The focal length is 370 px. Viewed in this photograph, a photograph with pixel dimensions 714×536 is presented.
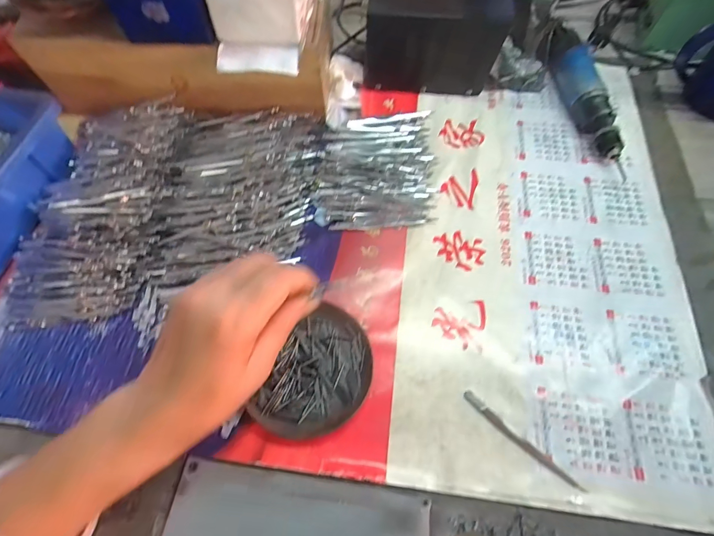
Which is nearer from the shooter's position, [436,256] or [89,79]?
[436,256]

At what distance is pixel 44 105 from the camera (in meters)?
0.39

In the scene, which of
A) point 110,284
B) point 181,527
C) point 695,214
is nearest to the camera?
point 181,527

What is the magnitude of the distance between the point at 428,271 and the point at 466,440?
15.8 centimetres

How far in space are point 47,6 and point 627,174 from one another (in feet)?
2.16

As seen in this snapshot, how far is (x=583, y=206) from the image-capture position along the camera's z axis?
0.41 meters

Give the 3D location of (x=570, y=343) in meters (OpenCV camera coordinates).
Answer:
(0.199, 0.070, 0.347)

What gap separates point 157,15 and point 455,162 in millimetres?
344

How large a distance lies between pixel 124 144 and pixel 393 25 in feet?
1.08

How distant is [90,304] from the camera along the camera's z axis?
0.36 m

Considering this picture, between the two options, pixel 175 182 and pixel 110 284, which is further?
pixel 175 182

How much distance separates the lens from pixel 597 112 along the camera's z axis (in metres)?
0.43

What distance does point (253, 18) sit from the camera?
366 mm

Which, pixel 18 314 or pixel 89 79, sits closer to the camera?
pixel 18 314

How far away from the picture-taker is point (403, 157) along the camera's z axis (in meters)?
0.42

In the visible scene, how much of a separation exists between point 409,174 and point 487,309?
16.9 centimetres

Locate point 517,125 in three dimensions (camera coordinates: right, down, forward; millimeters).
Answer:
(203, -181, 471)

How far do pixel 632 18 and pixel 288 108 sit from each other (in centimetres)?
52.8

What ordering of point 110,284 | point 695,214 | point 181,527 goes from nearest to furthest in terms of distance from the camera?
point 181,527 → point 110,284 → point 695,214

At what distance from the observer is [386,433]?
12.37 inches

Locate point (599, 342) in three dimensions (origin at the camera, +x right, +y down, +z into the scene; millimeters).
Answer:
(227, 69, 348)

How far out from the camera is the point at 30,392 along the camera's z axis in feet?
1.10

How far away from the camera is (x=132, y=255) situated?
14.99 inches
